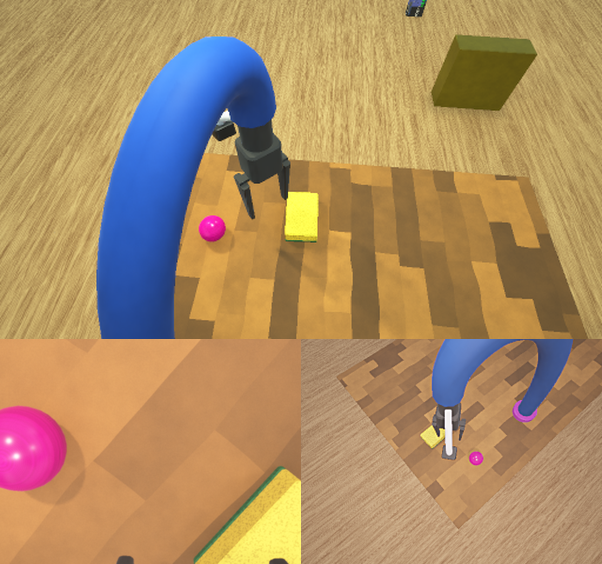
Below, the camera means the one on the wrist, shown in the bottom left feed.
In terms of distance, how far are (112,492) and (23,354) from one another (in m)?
0.11

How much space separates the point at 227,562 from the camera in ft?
0.62

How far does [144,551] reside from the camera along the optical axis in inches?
8.86

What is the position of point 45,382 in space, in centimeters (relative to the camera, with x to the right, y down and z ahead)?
(-6.7, -4.4, 19.5)

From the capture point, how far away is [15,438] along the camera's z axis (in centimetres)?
15.7

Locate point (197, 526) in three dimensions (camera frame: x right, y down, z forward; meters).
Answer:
(0.034, 0.054, 0.218)

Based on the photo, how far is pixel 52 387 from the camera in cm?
19.6

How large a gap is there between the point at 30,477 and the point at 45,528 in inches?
2.86

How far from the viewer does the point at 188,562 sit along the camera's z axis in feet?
0.74

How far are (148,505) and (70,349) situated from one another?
0.379ft

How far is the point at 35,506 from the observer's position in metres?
0.22

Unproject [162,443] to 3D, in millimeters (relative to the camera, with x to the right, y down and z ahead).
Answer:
(8, -6, 203)

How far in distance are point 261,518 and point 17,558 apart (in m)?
0.18

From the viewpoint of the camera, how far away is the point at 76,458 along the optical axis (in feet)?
0.68

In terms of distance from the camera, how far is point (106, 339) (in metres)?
0.19

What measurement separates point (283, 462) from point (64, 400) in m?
0.15

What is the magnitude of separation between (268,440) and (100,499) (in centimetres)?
12.3

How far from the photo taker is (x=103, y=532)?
222 millimetres
